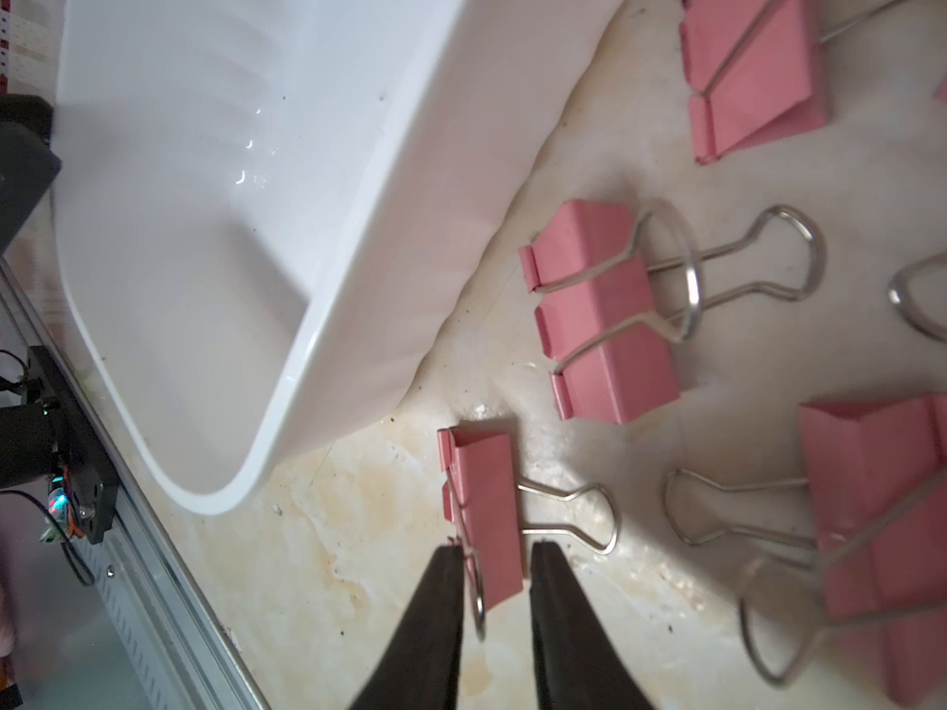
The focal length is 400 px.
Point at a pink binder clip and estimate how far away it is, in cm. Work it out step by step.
Position in the image: (478, 491)
Opposite edges: (458, 535), (609, 494)
Size in the image = √((609 − 458)² + (535 − 494)²) = 156 px
Actual size ≈ 4.8 cm
Distance = focal length × actual size / size in the image = 400 × 4.8 / 156 = 12.3 cm
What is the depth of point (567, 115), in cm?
11.7
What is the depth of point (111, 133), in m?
0.157
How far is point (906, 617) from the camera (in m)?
0.074
